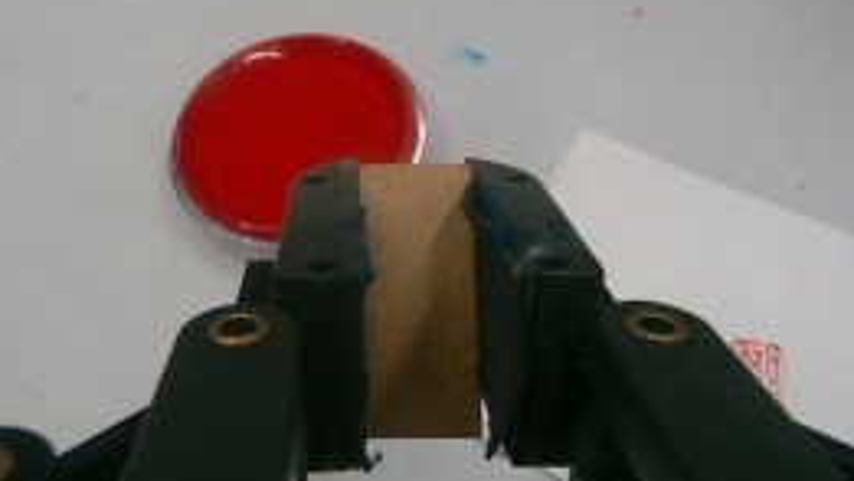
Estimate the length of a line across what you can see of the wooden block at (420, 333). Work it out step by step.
Real size ≈ 4.0 cm
Edges: (414, 166), (424, 438)
Size in pixels = √((424 - 414)² + (438 - 166)²) = 272 px
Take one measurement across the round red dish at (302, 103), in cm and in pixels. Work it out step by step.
Real size ≈ 7.8 cm
Edges: (181, 193), (394, 65)
Size in pixels = √((394 - 181)² + (193 - 65)²) = 249 px
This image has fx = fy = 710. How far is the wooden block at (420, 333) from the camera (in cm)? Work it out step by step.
Distance = focal length · real size / size in pixels = 710 · 4.0 / 272 = 10.4 cm
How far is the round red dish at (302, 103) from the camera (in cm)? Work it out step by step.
Distance = focal length · real size / size in pixels = 710 · 7.8 / 249 = 22.2 cm
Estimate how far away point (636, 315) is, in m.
0.080
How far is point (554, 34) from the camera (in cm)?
24.4
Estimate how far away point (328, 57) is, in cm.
23.3
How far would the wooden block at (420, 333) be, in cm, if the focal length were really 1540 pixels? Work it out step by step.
Distance = focal length · real size / size in pixels = 1540 · 4.0 / 272 = 22.6 cm
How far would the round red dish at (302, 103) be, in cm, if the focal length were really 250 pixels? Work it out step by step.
Distance = focal length · real size / size in pixels = 250 · 7.8 / 249 = 7.8 cm
